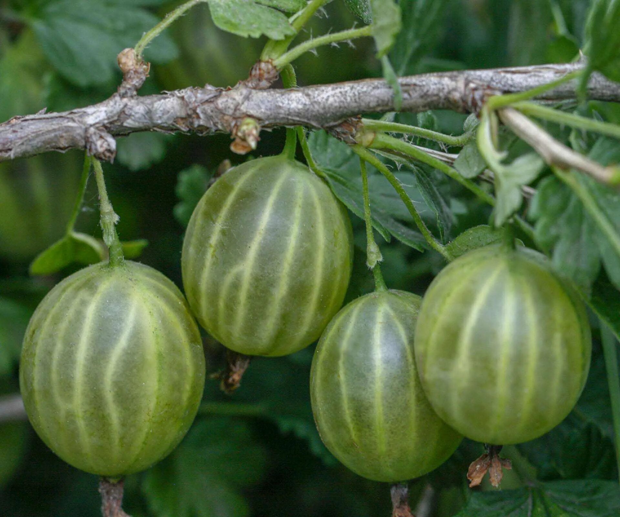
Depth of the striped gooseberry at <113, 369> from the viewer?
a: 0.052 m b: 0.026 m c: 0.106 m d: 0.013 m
c
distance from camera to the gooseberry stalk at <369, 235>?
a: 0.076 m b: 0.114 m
b
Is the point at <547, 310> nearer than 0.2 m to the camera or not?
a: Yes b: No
a
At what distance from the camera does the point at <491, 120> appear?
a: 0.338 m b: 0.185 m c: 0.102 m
c
